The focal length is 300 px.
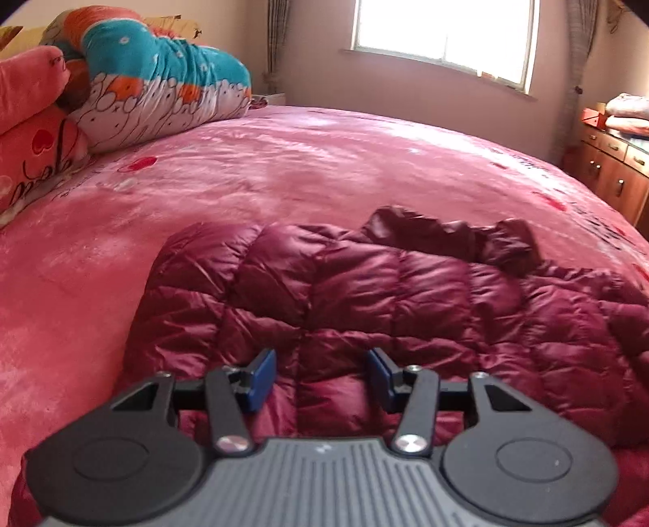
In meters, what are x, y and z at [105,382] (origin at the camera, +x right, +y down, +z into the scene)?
(-0.147, 0.065, 0.163)

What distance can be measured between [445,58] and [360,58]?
64.4 centimetres

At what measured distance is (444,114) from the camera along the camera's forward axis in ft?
6.125

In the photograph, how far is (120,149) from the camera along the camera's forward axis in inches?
22.30

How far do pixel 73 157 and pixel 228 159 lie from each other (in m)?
0.366

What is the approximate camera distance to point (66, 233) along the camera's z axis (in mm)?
297

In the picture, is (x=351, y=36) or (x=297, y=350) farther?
(x=351, y=36)

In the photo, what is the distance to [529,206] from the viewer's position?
0.442 meters

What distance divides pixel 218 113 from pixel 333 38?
1635 millimetres

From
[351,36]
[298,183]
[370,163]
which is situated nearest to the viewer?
[298,183]

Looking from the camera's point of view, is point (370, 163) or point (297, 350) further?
point (370, 163)

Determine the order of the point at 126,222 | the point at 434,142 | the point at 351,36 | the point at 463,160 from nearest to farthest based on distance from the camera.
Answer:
the point at 126,222
the point at 463,160
the point at 434,142
the point at 351,36

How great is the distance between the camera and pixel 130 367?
128 mm

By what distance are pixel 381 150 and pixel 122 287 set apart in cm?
55.7

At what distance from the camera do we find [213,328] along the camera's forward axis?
0.162m

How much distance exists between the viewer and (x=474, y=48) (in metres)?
1.536

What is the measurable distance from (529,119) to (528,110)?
7.5cm

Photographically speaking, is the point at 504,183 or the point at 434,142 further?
the point at 434,142

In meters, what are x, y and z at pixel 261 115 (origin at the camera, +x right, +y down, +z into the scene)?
(-0.222, -0.631, 0.993)

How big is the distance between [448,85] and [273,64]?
129.3cm

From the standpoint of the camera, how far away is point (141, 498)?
4.4cm

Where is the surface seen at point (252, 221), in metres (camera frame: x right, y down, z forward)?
(-0.077, -0.072, 0.330)

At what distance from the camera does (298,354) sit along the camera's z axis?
5.94 inches
